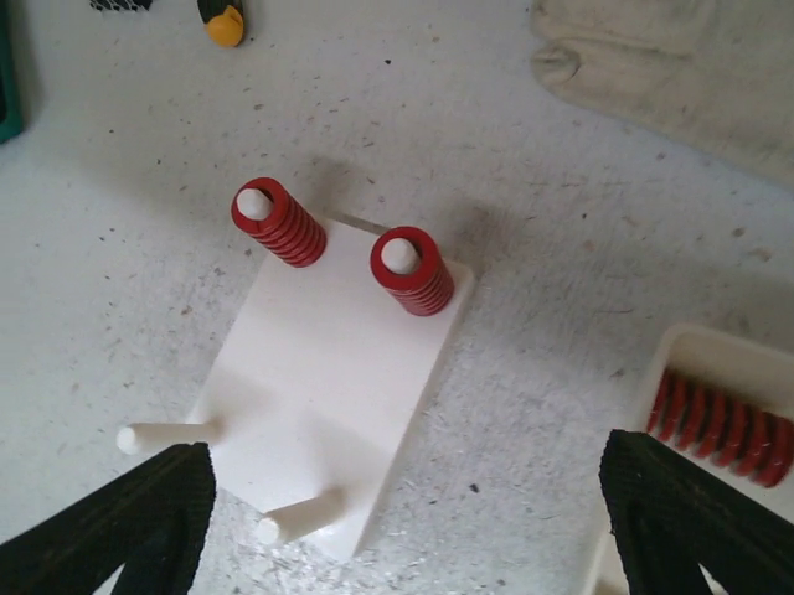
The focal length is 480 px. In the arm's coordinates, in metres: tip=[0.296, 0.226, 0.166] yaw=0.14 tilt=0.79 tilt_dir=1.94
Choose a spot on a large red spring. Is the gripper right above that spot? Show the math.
Large red spring: pixel (746, 439)
Going straight down, the gripper lands at: (472, 451)
Gap right in the image ≈ 0.110 m
Gap up in the image ≈ 0.006 m
Image right, in the arm's axes = (cos(yaw), sin(yaw)) = (cos(0.14), sin(0.14)) = (0.990, 0.140)
Image up, in the arm's axes = (-sin(yaw), cos(yaw)) = (-0.140, 0.990)
Move = gap right · image right + gap up · image up = 0.110 · (0.990, 0.140) + 0.006 · (-0.140, 0.990) = (0.108, 0.021) m
Target = tip + move = (0.296, 0.226) + (0.108, 0.021) = (0.404, 0.247) m
Distance to move = √(0.108² + 0.021²) = 0.110 m
Lined up (within 0.02 m)? 0.110 ≥ 0.02, so no
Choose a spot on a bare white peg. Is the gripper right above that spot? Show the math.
Bare white peg: pixel (137, 439)
Going straight down, the gripper lands at: (472, 451)
Gap right in the image ≈ -0.137 m
Gap up in the image ≈ 0.005 m
Image right, in the arm's axes = (cos(yaw), sin(yaw)) = (cos(0.14), sin(0.14)) = (0.990, 0.140)
Image up, in the arm's axes = (-sin(yaw), cos(yaw)) = (-0.140, 0.990)
Move = gap right · image right + gap up · image up = -0.137 · (0.990, 0.140) + 0.005 · (-0.140, 0.990) = (-0.136, -0.014) m
Target = tip + move = (0.296, 0.226) + (-0.136, -0.014) = (0.160, 0.212) m
Distance to move = √((-0.136)² + (-0.014)²) = 0.137 m
Lined up (within 0.02 m)? 0.137 ≥ 0.02, so no
